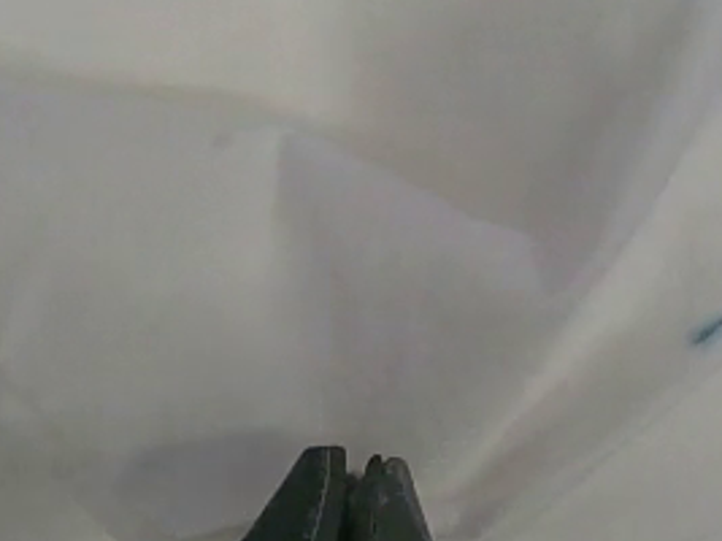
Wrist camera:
What's the 3D distance the spot at (198, 493) to the spot at (471, 68)?
A. 37.1 inches
B. 3.6 inches
C. 7.8 inches
D. 17.0 inches
Answer:
B
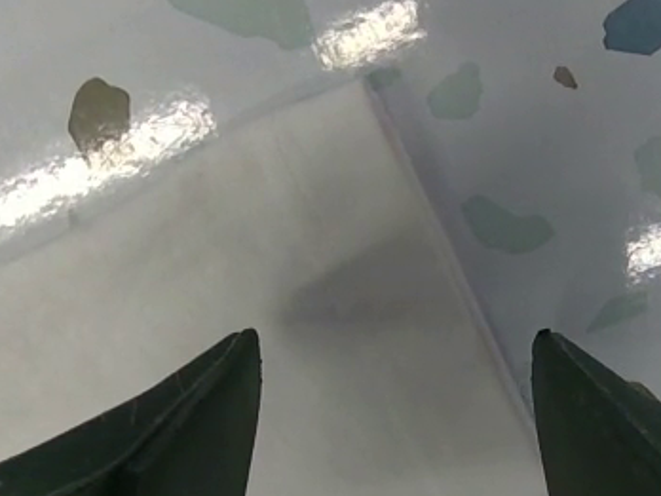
What's the 3D distance the spot at (76, 48) to the spot at (295, 200)?
A. 0.7 inches
B. 2.1 inches
C. 0.4 inches
D. 1.2 inches
Answer:
B
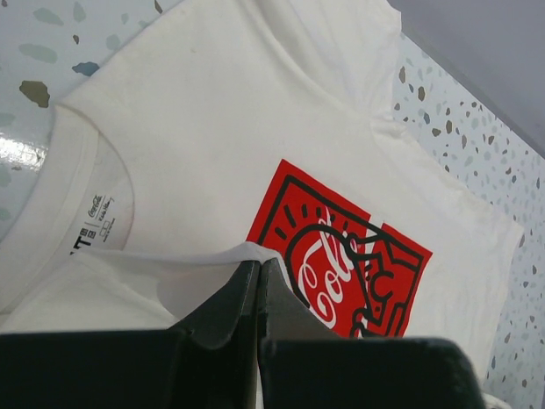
What's the 3D distance the spot at (313, 103) to the spot at (297, 101)?
Answer:
0.8 inches
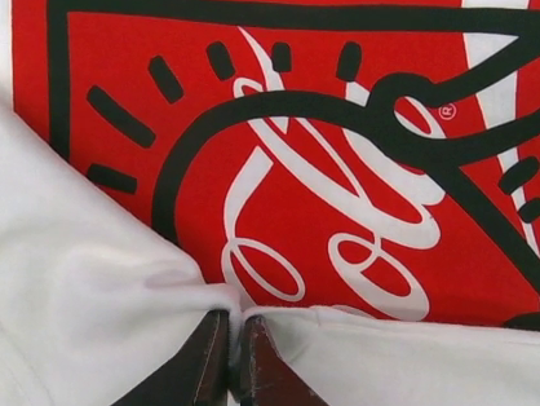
What's the 3D distance the spot at (235, 51) to the spot at (308, 126)?
A. 2.3 inches
B. 1.2 inches
C. 7.7 inches
D. 4.2 inches
Answer:
B
